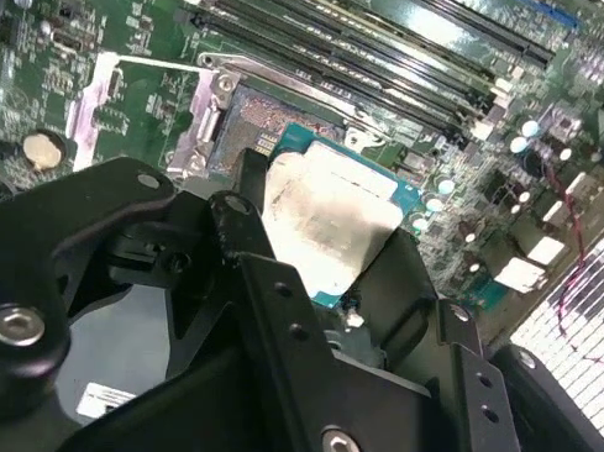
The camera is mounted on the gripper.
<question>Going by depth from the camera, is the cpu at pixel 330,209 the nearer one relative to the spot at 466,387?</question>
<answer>No.</answer>
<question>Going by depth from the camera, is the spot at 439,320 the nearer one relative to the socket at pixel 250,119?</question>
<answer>Yes.</answer>
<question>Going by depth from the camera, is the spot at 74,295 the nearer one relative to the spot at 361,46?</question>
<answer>Yes.</answer>
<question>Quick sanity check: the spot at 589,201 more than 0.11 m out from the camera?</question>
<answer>Yes.</answer>
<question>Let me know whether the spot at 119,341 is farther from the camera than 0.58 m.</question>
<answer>No.</answer>
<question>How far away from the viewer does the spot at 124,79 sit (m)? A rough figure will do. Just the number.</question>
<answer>0.24</answer>
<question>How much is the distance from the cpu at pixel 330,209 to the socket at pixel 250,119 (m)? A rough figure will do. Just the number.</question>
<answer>0.12</answer>
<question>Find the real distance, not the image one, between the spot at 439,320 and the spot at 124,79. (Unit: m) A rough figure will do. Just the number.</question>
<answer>0.20</answer>
